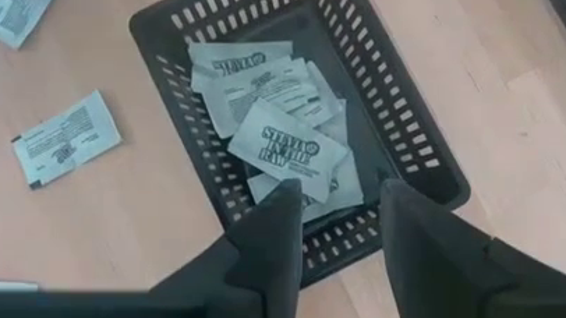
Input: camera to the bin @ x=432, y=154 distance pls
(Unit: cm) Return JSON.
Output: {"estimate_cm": 22.5}
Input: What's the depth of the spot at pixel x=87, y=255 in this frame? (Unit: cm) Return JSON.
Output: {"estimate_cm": 27.0}
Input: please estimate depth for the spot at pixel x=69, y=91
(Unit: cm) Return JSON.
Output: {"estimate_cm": 27.6}
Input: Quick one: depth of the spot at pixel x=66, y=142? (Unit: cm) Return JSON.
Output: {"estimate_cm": 27.3}
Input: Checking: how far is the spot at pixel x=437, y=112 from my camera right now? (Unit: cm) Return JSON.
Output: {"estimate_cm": 27.1}
